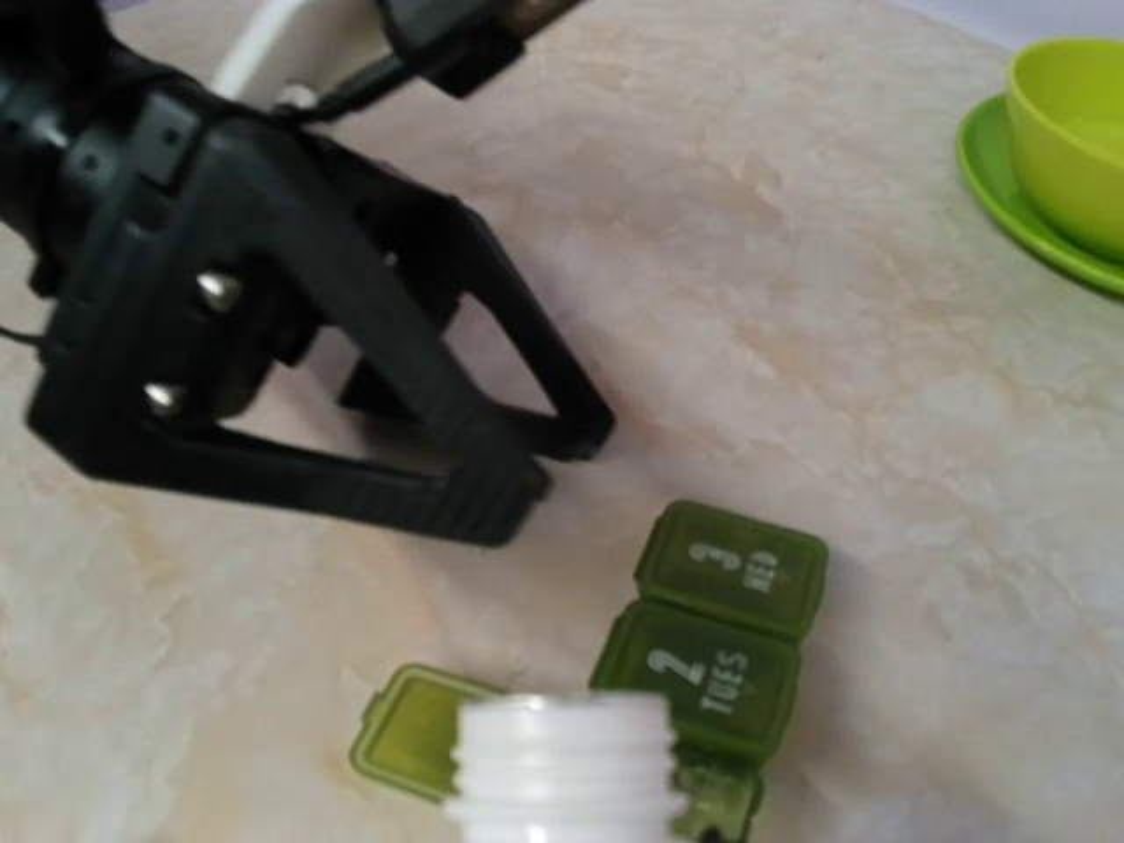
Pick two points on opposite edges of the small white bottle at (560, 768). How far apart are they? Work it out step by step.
Real size ≈ 2.1 cm
Opposite edges: (461, 768), (673, 768)
Apparent size = 673 - 461 = 212 px
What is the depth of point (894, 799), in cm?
18.4
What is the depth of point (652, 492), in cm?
24.6
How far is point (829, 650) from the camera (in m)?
0.210
